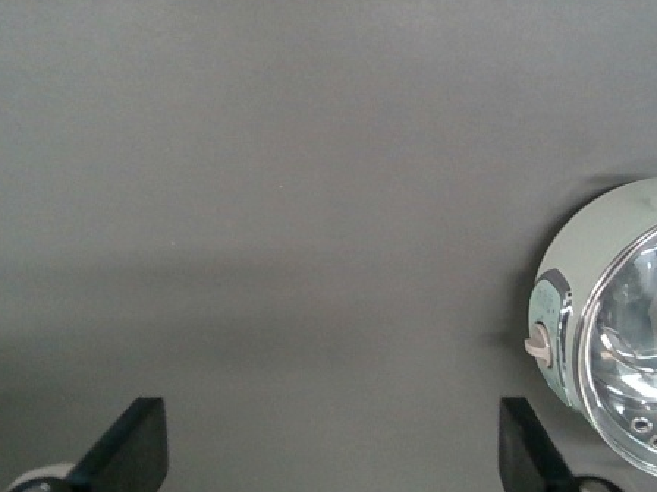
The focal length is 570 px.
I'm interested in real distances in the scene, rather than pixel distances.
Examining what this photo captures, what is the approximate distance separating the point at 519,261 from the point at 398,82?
21.6 cm

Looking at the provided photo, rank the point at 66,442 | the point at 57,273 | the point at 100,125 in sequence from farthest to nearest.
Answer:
the point at 66,442 → the point at 57,273 → the point at 100,125

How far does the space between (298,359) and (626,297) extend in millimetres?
334

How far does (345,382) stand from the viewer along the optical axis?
611 mm

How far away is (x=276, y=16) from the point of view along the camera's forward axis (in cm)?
52.3

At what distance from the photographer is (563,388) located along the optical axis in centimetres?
49.0

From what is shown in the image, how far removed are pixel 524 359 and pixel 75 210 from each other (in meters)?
0.486

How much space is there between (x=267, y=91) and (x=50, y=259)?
11.22 inches

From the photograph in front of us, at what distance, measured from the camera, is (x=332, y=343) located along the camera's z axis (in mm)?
600

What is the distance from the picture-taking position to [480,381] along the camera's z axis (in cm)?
60.1

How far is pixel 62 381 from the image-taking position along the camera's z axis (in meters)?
0.631

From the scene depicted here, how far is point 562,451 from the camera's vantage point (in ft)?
2.023

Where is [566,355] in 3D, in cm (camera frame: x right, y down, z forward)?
(19.6, 9.0, 46.0)

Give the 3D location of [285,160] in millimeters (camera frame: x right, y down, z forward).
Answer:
(-42, -84, 556)

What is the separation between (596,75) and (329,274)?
1.059ft

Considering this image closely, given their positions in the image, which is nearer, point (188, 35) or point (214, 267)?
point (188, 35)

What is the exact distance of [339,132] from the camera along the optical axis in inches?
21.47

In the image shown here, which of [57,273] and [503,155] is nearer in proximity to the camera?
[503,155]

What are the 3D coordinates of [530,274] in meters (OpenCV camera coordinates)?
(0.205, 0.029, 0.568)

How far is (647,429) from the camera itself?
17.36 inches

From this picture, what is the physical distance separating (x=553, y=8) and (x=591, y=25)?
40 millimetres

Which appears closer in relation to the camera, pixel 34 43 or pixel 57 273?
pixel 34 43

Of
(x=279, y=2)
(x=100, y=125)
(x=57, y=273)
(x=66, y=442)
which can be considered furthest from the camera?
(x=66, y=442)
